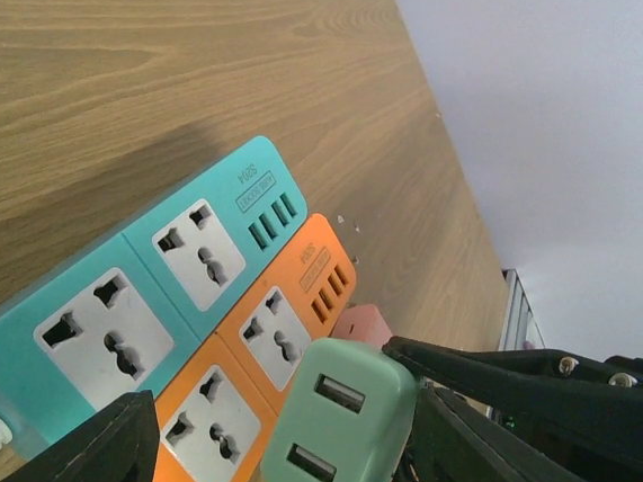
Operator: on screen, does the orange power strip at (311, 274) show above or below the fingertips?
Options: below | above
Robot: above
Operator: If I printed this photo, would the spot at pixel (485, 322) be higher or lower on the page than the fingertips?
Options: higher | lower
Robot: higher
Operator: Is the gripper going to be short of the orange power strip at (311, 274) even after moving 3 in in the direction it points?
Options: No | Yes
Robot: Yes
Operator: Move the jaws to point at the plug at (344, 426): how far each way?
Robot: right: 0.5 in, down: 0.3 in
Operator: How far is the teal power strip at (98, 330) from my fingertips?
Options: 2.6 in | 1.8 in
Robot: 2.6 in
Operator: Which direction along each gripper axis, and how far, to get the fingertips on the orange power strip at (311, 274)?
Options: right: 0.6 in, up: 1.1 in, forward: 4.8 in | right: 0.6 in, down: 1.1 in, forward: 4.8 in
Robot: right: 0.6 in, down: 1.1 in, forward: 4.8 in
